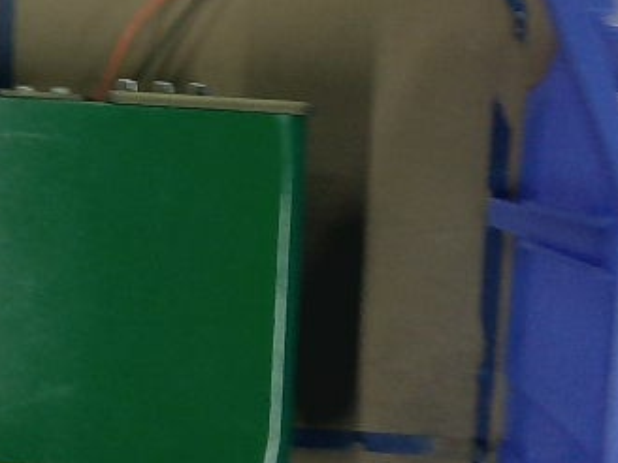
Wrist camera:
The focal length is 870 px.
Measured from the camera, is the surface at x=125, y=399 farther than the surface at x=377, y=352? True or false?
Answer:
False.
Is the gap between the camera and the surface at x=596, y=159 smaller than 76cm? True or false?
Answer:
True.
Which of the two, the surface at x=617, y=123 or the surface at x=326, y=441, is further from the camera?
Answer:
The surface at x=326, y=441.
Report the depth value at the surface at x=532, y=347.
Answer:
40.1cm.
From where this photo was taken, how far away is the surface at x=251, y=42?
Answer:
40.9cm.
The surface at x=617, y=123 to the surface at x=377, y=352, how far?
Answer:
16.9cm.
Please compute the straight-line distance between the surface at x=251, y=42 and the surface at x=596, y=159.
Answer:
16.7cm.
